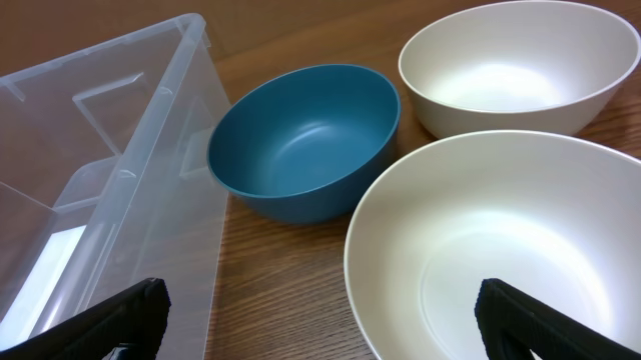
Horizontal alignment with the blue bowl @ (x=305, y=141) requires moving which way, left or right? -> left
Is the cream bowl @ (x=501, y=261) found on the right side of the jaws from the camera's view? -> yep
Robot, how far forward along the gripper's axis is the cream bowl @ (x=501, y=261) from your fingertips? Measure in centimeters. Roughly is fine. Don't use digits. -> ten centimetres
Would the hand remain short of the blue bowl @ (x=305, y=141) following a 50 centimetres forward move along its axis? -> nope
